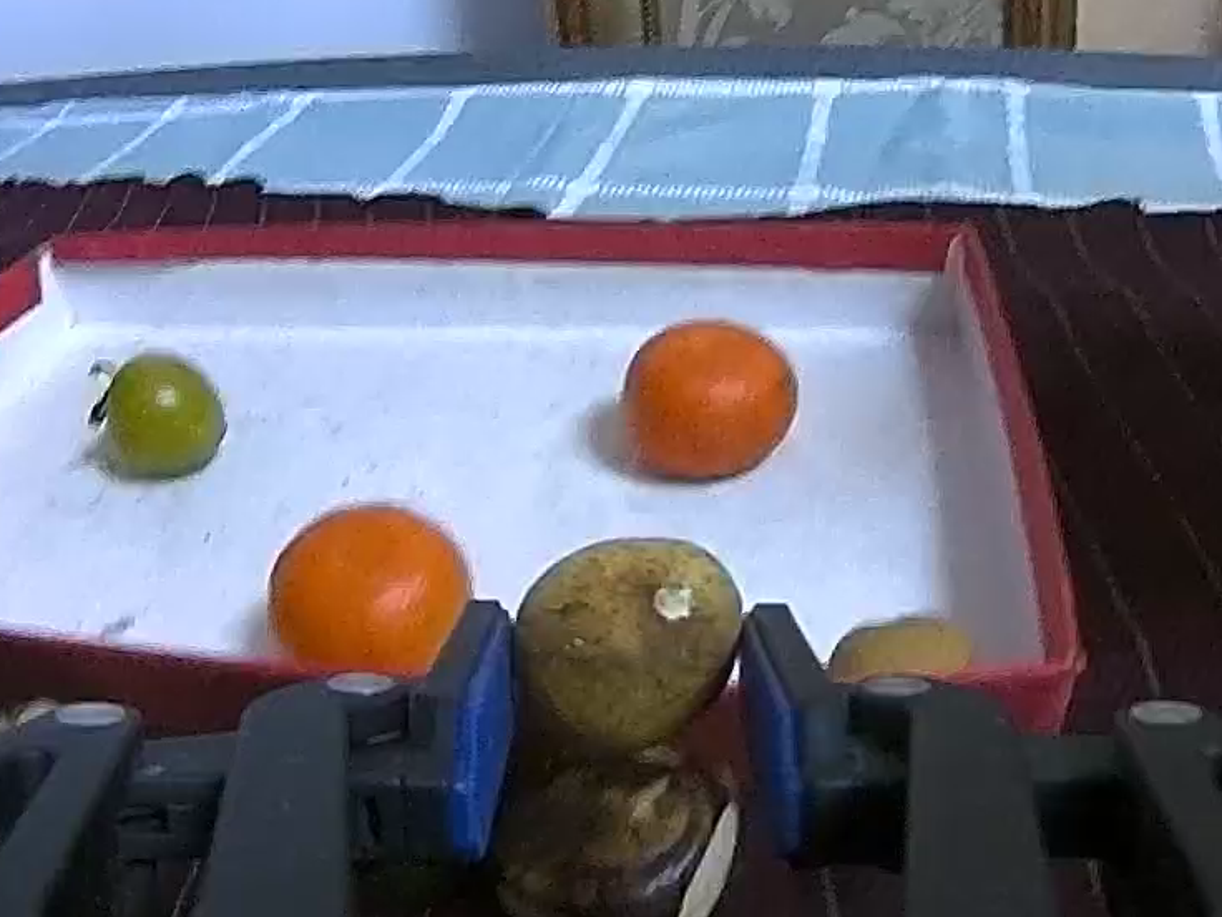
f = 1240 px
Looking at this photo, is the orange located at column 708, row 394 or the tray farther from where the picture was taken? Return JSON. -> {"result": "tray"}
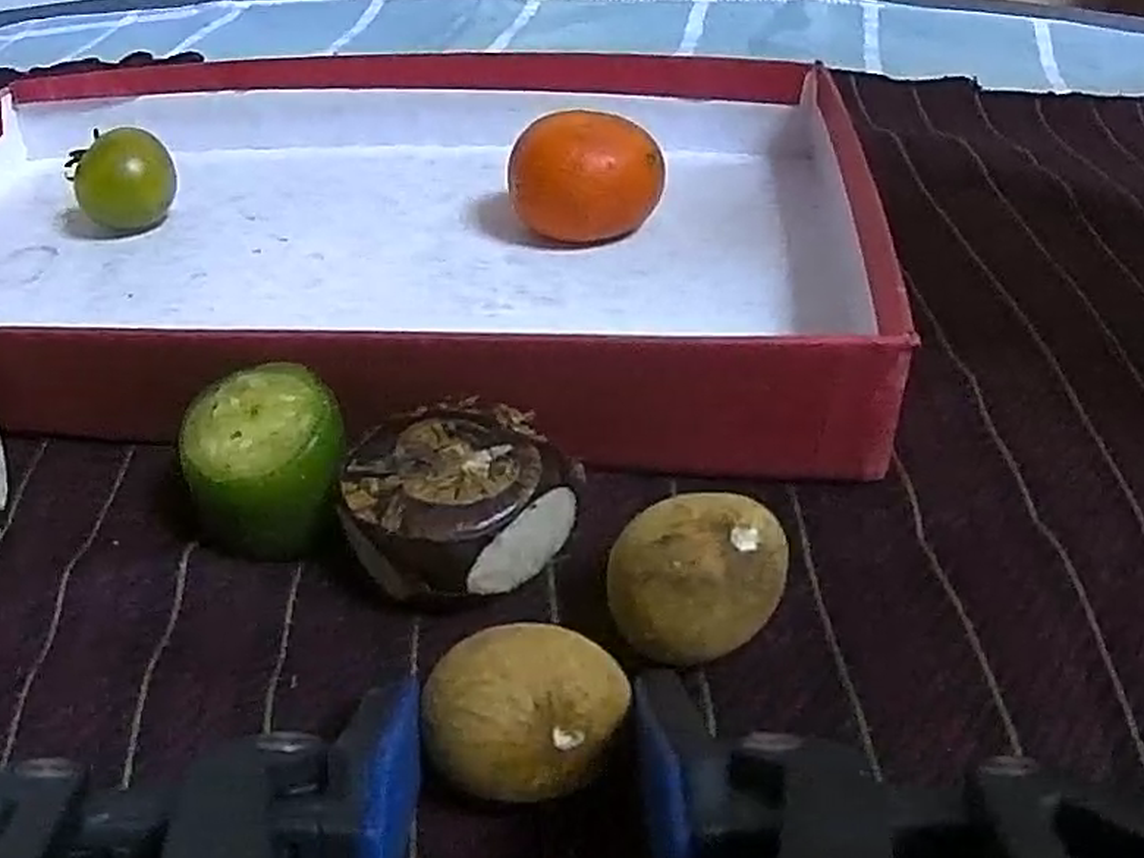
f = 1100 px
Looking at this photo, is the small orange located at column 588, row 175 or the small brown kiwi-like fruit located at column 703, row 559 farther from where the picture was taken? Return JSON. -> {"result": "small orange"}
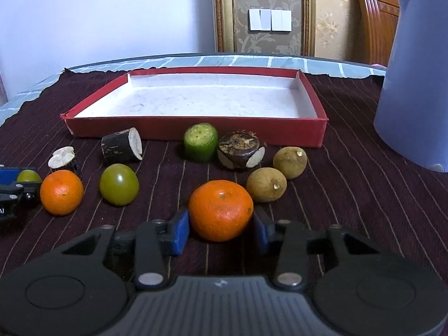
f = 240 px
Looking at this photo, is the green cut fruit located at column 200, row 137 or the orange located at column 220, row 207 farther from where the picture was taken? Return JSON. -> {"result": "green cut fruit"}
